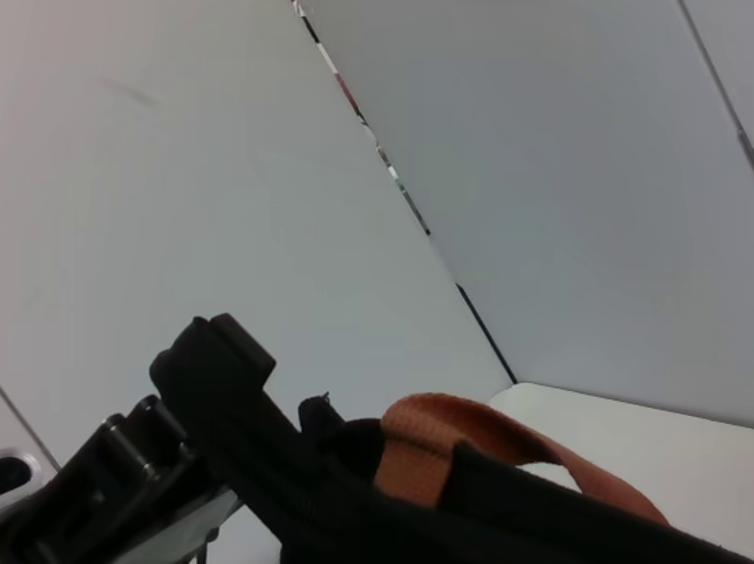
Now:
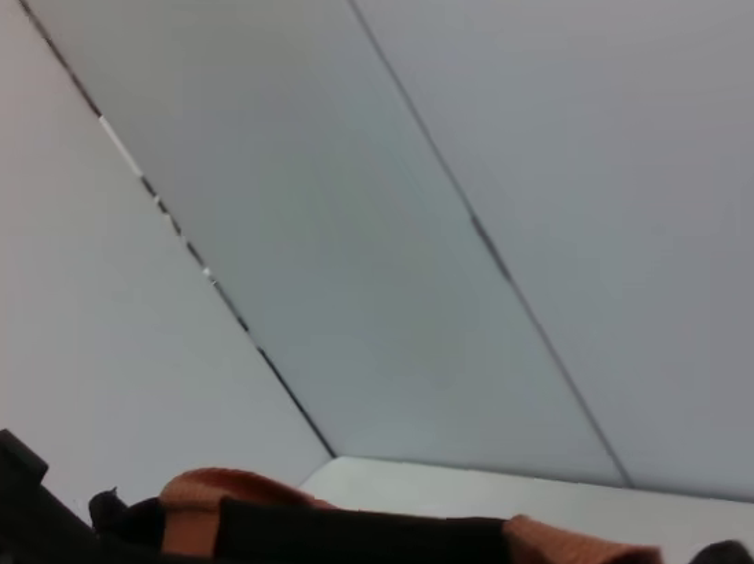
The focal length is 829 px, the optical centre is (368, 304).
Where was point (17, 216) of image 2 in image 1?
[213, 109]
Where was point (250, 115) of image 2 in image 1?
[467, 1]
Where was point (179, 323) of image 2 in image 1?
[365, 230]
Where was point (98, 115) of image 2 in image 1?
[297, 4]
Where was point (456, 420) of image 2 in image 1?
[670, 359]
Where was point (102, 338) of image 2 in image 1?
[289, 240]
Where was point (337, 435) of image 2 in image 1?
[518, 359]
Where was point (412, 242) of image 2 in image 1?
[649, 152]
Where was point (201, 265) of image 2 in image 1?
[391, 170]
